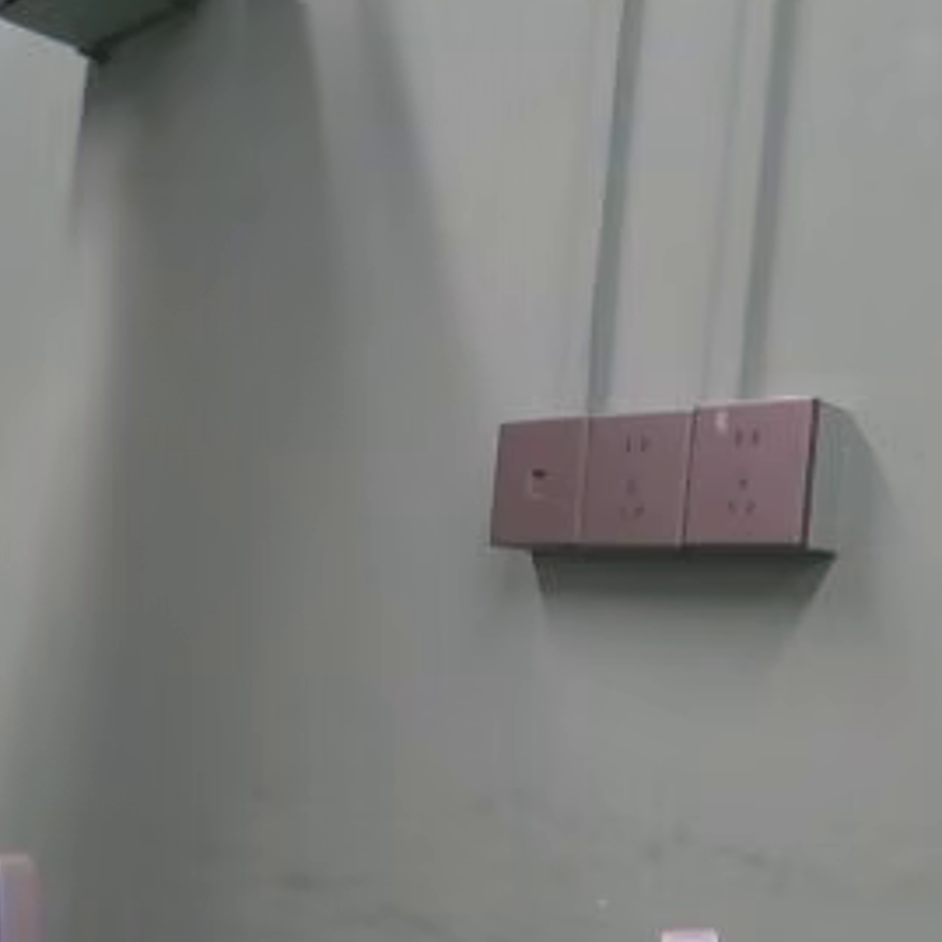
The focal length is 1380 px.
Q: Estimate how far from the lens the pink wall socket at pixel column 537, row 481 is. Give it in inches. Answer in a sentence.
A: It's about 36.5 in away.
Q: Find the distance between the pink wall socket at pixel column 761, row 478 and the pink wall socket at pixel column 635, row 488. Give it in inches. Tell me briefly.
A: 3.8 in
